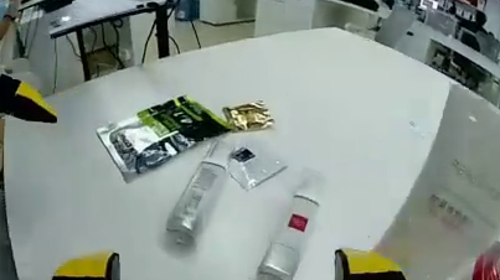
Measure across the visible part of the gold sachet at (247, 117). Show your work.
Actual size ≈ 6.4 cm
Edge pixels: (228, 121), (270, 113)
Apparent size = √((270 - 228)² + (121 - 113)²) = 43 px
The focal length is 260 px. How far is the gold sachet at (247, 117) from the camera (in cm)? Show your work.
Distance from the camera = focal length · actual size / apparent size = 260 · 6.4 / 43 = 38.7 cm
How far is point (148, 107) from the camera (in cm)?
40.4
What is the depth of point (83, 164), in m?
0.295
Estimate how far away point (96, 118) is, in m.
0.375
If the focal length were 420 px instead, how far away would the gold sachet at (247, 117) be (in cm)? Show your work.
Distance from the camera = focal length · actual size / apparent size = 420 · 6.4 / 43 = 62.5 cm
